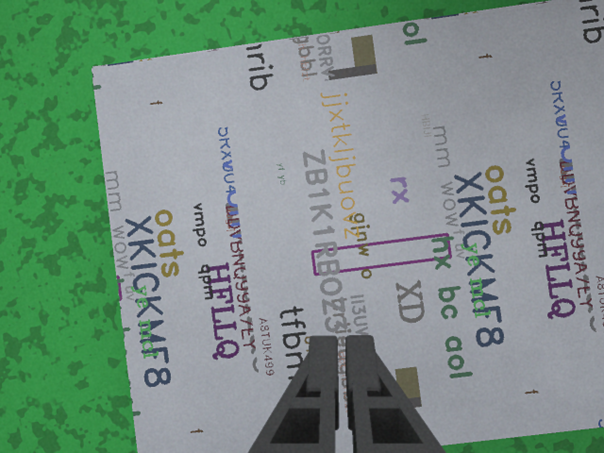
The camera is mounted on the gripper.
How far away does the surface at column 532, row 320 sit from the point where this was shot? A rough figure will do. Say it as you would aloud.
Fourteen centimetres

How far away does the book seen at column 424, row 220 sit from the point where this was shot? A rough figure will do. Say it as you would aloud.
Fourteen centimetres

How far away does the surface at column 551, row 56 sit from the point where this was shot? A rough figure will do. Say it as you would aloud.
Fourteen centimetres

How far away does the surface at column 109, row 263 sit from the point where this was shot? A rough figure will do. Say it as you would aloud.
Seventeen centimetres

